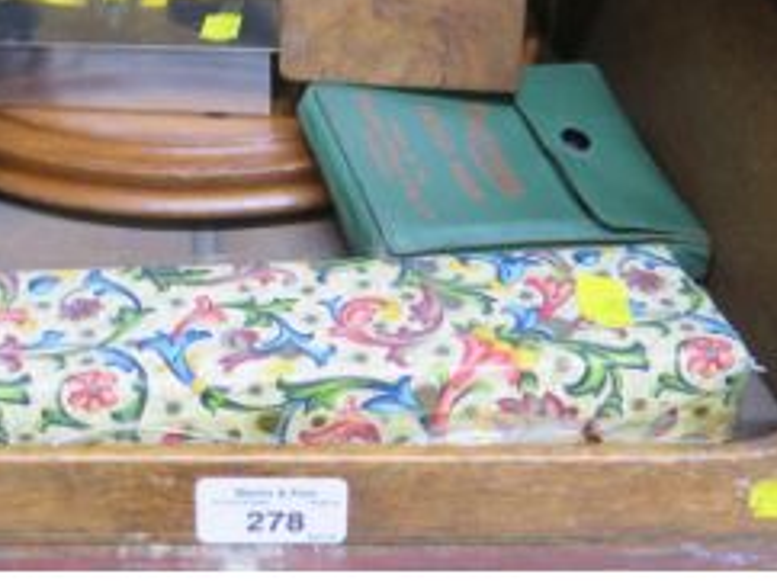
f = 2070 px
How far is the floral fabric box at pixel (239, 354) from me, looking through this camera, in m? Number only.
0.679
I need to know if the oval wooden tray at pixel (139, 162) is closer than 0.5 m to the camera. (Y/N)
N
Where along the depth axis is the green box at pixel (496, 168), counting from the camera, in m? Number only.
0.801
I'm trying to tell which is farther from the camera, the point at (370, 306) or the point at (171, 178).
point at (171, 178)
So which is further, the point at (457, 65) or the point at (383, 396)?
point at (457, 65)
What is the Euclidean distance between the floral fabric box at pixel (239, 354) and the green box at pixel (496, 168), in m? Number only.
0.168
